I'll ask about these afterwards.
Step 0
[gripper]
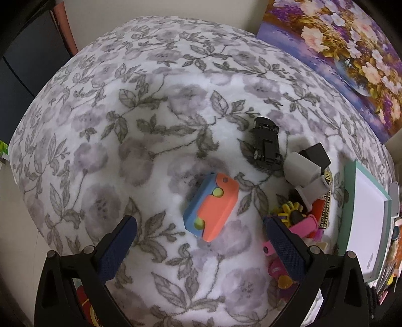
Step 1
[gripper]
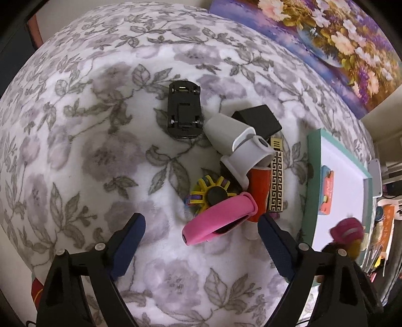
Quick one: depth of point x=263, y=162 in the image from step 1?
132 millimetres
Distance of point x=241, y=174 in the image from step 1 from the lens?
116 millimetres
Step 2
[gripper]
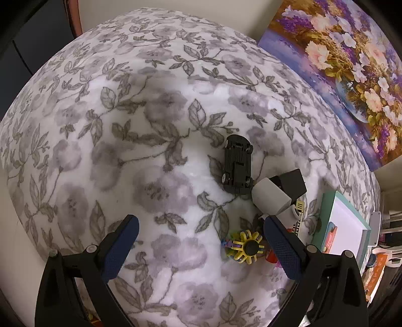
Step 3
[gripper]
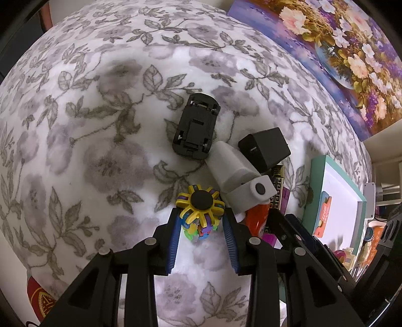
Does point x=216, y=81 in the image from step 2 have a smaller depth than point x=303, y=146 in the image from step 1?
No
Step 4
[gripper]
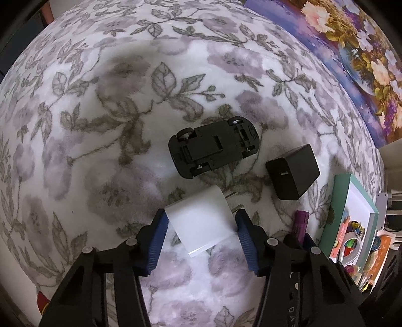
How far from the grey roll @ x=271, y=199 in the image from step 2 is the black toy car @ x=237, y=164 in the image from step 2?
54 millimetres
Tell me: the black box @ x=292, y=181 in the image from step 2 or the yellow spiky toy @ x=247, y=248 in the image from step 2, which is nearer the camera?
The yellow spiky toy
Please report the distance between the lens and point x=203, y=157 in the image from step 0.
184 millimetres
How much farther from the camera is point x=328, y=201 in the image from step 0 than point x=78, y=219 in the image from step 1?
30 millimetres
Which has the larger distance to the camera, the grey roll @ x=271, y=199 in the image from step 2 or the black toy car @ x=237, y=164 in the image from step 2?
The black toy car
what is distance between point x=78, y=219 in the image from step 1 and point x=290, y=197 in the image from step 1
251 millimetres
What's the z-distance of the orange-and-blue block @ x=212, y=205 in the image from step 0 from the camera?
149 millimetres
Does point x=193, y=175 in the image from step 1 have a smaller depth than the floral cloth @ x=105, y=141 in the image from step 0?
Yes
